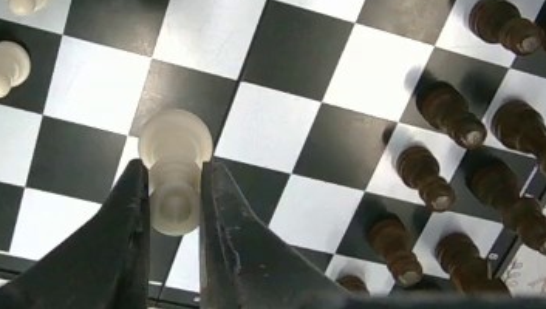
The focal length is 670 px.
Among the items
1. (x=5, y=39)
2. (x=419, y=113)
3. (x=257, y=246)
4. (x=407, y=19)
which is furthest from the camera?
(x=419, y=113)

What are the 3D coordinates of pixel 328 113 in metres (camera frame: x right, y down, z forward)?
(0.020, -0.015, 0.252)

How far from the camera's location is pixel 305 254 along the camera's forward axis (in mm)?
283

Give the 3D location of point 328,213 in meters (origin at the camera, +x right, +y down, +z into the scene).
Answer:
(0.021, 0.023, 0.275)

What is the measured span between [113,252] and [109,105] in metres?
0.150

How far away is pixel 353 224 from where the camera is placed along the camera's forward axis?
280mm

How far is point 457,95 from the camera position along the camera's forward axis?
0.253 m

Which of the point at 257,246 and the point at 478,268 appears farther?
the point at 478,268

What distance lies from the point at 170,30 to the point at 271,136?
5.7 cm

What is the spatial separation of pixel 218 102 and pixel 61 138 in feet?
0.193

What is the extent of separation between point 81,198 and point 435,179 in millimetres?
131

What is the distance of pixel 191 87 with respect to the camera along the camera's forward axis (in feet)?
0.774

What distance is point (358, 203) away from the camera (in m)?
0.275

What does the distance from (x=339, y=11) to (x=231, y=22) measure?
0.038 m

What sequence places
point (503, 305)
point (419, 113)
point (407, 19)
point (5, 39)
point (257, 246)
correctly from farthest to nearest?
point (419, 113)
point (407, 19)
point (5, 39)
point (257, 246)
point (503, 305)

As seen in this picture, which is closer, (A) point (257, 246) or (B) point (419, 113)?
(A) point (257, 246)

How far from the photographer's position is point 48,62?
8.71 inches

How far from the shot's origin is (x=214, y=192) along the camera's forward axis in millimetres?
120

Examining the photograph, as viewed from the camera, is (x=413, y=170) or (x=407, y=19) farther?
(x=413, y=170)

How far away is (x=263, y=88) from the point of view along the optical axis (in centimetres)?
24.2

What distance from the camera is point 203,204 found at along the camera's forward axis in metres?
0.129

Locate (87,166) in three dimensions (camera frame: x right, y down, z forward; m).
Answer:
(-0.069, 0.004, 0.244)
